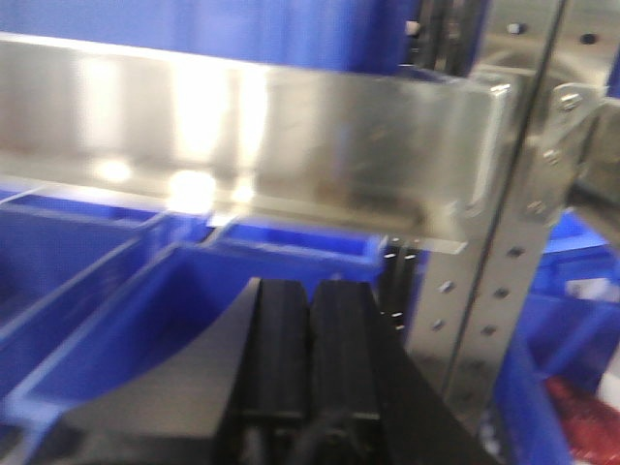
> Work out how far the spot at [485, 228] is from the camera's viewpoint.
44.2 centimeters.
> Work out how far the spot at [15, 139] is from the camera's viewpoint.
33.4 centimeters.
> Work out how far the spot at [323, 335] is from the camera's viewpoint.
9.2 centimeters.
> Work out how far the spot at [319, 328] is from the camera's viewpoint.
9.4 centimeters.
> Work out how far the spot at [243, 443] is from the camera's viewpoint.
7.3 centimeters.
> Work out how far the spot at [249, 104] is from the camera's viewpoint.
30.3 centimeters.
